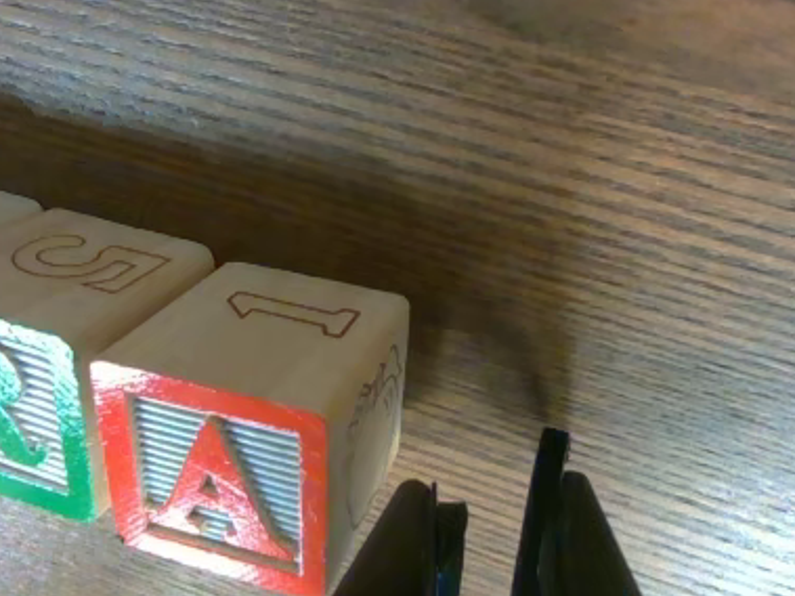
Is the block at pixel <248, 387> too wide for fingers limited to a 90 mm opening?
No.
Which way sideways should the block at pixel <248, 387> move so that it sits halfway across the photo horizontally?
Right.
